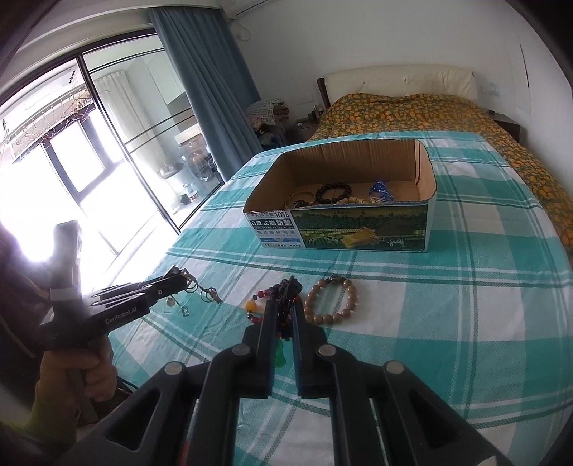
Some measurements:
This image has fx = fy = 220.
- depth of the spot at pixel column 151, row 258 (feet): 7
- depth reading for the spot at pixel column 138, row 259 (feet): 8
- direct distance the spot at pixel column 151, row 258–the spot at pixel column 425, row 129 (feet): 10
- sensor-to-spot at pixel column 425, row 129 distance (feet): 4
